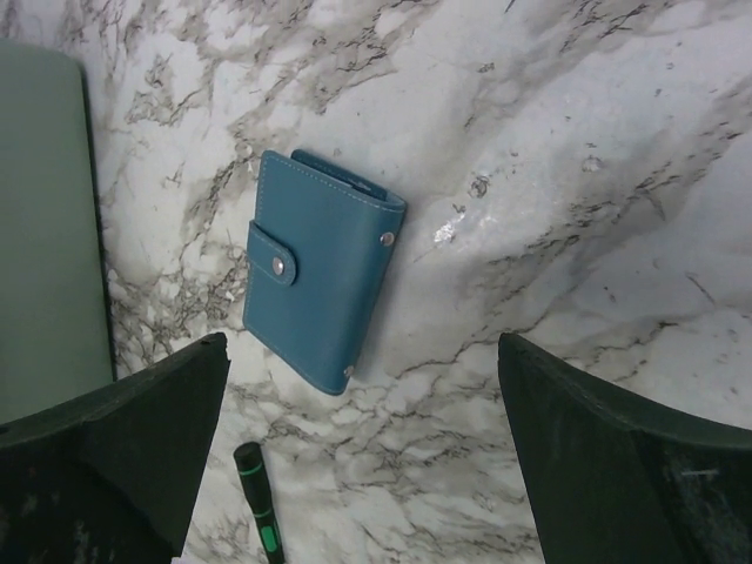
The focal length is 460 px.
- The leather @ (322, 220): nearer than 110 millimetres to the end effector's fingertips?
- yes
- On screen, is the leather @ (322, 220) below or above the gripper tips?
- above
